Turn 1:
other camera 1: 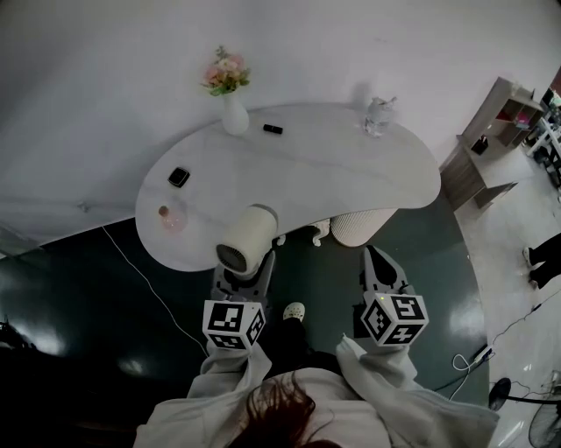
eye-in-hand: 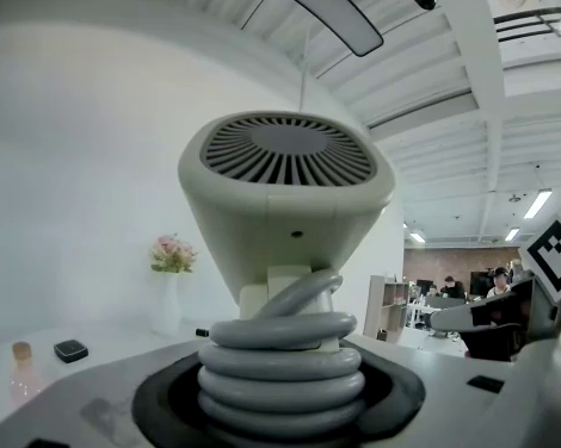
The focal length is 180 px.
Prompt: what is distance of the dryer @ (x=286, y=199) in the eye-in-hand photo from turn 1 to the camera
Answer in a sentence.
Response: From the lens, the dryer @ (x=286, y=199) in the eye-in-hand photo from turn 1 is about 0.058 meters away.

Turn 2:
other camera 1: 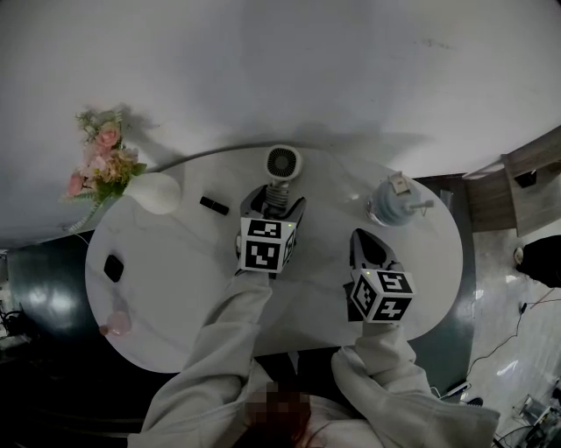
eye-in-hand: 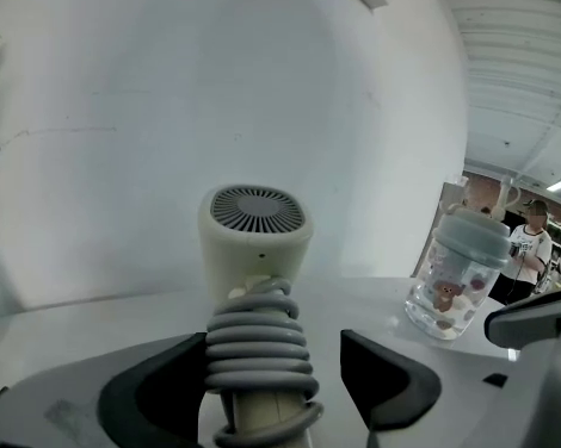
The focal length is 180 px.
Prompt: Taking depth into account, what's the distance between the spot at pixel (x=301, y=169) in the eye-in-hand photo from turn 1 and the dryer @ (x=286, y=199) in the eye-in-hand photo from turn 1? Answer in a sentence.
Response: Measured in 3D, the distance from the spot at pixel (x=301, y=169) in the eye-in-hand photo from turn 1 to the dryer @ (x=286, y=199) in the eye-in-hand photo from turn 1 is 0.025 meters.

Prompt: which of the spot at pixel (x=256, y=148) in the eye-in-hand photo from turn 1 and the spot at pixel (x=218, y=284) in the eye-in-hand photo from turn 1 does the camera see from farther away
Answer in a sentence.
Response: Measured from the camera, the farther of the spot at pixel (x=256, y=148) in the eye-in-hand photo from turn 1 and the spot at pixel (x=218, y=284) in the eye-in-hand photo from turn 1 is the spot at pixel (x=218, y=284) in the eye-in-hand photo from turn 1.

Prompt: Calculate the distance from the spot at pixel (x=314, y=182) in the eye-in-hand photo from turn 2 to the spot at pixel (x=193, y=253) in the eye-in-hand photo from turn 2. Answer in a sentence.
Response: In the real scene, the spot at pixel (x=314, y=182) in the eye-in-hand photo from turn 2 and the spot at pixel (x=193, y=253) in the eye-in-hand photo from turn 2 are separated by 0.200 meters, point to point.

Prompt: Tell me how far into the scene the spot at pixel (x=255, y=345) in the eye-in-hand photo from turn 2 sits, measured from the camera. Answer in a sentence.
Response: The spot at pixel (x=255, y=345) in the eye-in-hand photo from turn 2 appears at a camera distance of 0.072 meters.

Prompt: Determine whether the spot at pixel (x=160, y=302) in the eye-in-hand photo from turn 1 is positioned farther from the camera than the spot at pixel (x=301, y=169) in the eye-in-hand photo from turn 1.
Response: Yep.

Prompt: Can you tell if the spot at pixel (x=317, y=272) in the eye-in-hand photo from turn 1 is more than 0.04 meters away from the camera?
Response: Yep.

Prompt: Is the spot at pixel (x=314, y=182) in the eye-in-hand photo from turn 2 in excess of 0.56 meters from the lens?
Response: Nope.

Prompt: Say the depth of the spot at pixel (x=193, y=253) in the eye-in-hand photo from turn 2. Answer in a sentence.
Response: The picture puts the spot at pixel (x=193, y=253) in the eye-in-hand photo from turn 2 at a depth of 0.199 meters.

